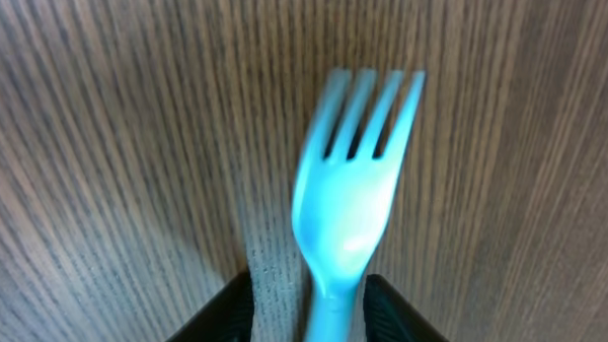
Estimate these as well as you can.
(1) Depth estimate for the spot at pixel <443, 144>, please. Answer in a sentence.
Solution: From where the picture was taken, the spot at pixel <443, 144> is about 3.4 inches away.
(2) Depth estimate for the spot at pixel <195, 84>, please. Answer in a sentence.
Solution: From where the picture was taken, the spot at pixel <195, 84> is about 2.7 inches away.
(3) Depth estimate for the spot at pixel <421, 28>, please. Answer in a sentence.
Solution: From where the picture was taken, the spot at pixel <421, 28> is about 2.8 inches away.
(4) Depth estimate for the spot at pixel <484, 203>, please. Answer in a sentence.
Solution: From where the picture was taken, the spot at pixel <484, 203> is about 4.0 inches away.
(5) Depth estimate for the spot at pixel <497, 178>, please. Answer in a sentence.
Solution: From where the picture was taken, the spot at pixel <497, 178> is about 3.8 inches away.
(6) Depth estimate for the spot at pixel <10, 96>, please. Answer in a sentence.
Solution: From where the picture was taken, the spot at pixel <10, 96> is about 2.5 inches away.
